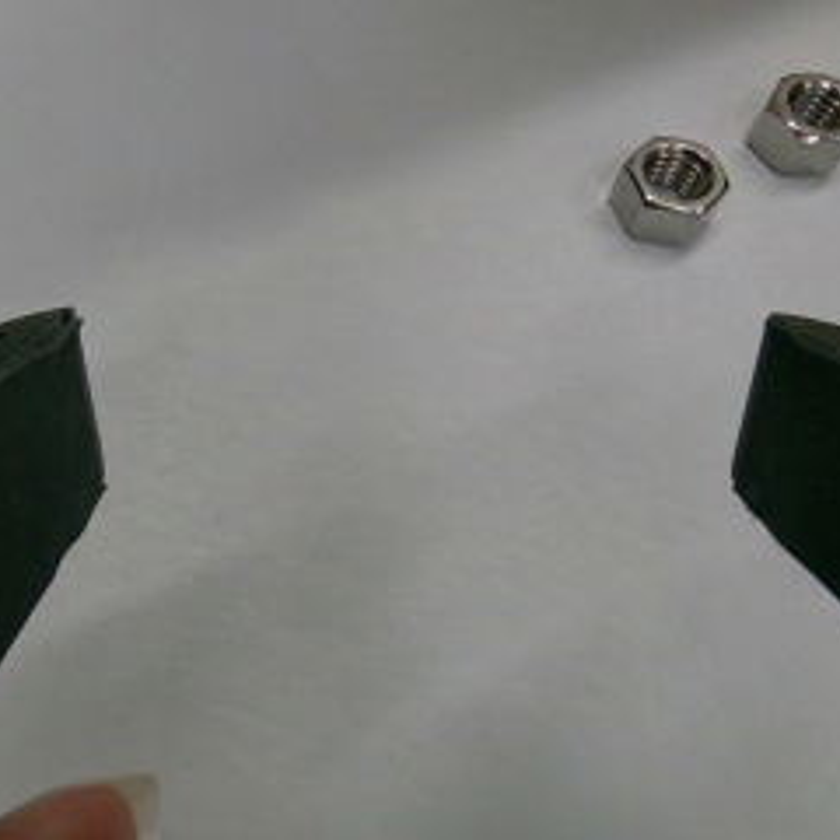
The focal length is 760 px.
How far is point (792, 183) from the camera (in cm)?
17.9
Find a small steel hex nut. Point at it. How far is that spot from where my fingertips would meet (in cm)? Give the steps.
Where the fingertips would meet: at (408, 387), depth ≈ 10.8 cm
Small steel hex nut: at (810, 124), depth ≈ 17.9 cm
Forward = object depth - fingertip depth = 17.9 - 10.8 = 7.1 cm
Right of the fingertips ≈ 9.9 cm
Down from the fingertips ≈ -6.6 cm
Straight-line distance = √(forward² + right² + down²) = √(7.1² + 9.9² + (-6.6)²) = 13.9 cm
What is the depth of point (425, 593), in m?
0.139
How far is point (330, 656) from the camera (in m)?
0.134
